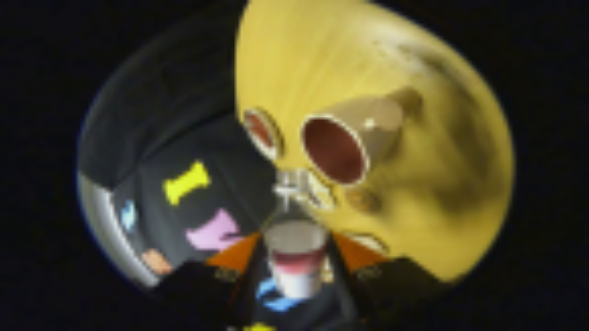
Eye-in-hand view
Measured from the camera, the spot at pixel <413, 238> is 9.2in away.
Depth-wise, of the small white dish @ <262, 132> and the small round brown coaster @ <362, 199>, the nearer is the small round brown coaster.
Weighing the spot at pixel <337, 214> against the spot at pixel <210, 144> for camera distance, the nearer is the spot at pixel <337, 214>.
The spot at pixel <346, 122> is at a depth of 3.9in.
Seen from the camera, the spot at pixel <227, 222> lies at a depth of 23.6in.
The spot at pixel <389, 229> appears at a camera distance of 11.4in.
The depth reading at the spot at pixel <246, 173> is 27.9in.
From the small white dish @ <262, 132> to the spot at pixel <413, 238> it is 22.5in.
